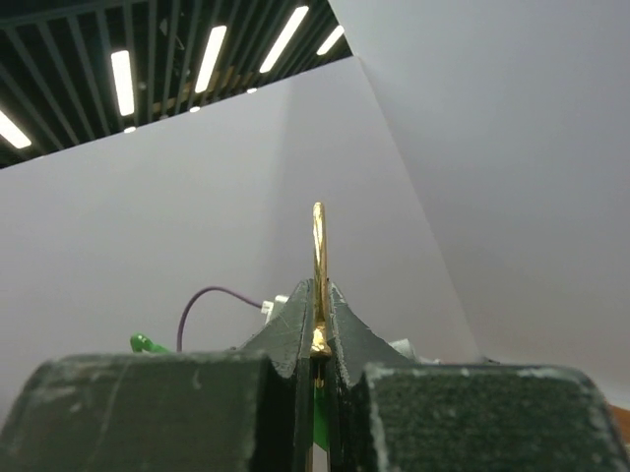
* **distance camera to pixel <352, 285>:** 967 millimeters.
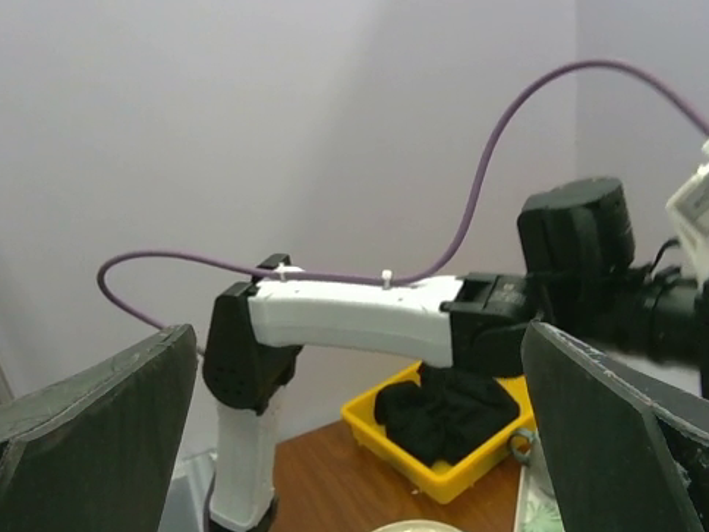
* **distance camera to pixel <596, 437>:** 102 millimeters.
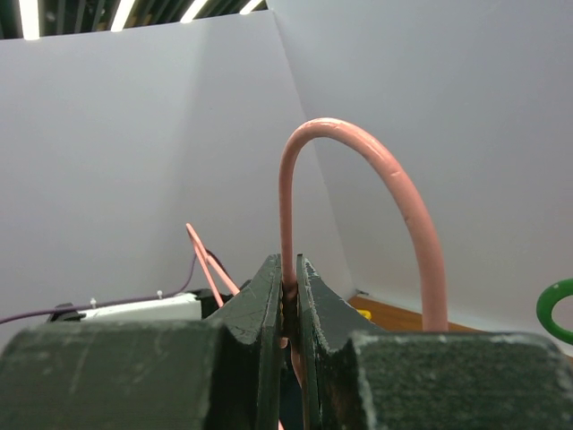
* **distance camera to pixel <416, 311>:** 1018 millimeters.
